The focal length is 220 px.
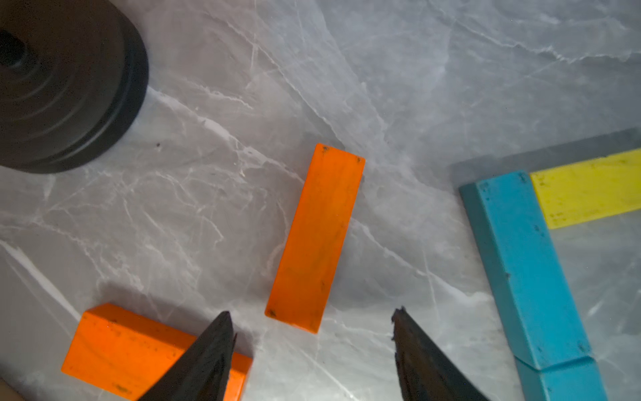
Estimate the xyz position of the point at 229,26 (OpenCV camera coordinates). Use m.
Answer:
(-0.057, -0.106, 0.150)

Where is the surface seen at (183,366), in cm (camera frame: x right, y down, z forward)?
(-3.9, 4.7, 6.7)

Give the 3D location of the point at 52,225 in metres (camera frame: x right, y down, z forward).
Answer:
(-0.156, 0.016, 0.134)

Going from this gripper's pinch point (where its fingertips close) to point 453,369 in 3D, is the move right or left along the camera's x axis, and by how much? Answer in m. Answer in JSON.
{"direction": "right", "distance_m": 0.040}

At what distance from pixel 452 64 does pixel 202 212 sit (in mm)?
181

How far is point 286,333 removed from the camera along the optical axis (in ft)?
0.413

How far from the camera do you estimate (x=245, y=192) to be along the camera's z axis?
5.36 inches

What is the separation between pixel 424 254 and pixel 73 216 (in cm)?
21.0

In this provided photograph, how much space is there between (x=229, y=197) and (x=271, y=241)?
36 mm

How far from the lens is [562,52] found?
146 mm

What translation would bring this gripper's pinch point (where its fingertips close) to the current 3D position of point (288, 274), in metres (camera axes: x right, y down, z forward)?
(-0.014, -0.013, 0.022)

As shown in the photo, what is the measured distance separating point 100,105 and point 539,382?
268 mm

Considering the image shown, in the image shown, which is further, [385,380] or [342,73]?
[342,73]

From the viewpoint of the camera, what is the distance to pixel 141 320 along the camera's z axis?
0.401ft

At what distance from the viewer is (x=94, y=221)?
0.134 m

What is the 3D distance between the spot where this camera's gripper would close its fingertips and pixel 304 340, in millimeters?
39

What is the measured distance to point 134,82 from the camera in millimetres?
136

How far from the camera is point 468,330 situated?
12.5 centimetres

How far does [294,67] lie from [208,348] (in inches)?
5.76

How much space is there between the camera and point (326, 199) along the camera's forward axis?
4.78 inches

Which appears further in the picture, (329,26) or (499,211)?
(329,26)

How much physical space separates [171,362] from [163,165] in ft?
0.330

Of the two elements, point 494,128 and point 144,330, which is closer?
point 144,330

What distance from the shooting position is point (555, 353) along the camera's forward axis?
0.359ft

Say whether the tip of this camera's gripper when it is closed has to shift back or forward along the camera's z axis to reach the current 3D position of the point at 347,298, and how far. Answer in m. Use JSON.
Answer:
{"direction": "forward", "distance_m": 0.033}
